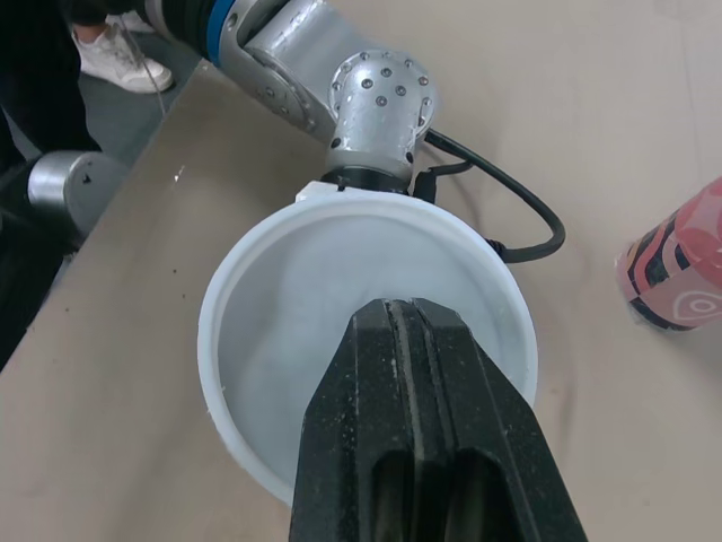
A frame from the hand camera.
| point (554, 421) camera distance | 23cm |
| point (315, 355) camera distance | 10cm |
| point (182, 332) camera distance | 22cm |
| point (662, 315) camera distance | 26cm |
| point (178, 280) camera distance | 23cm |
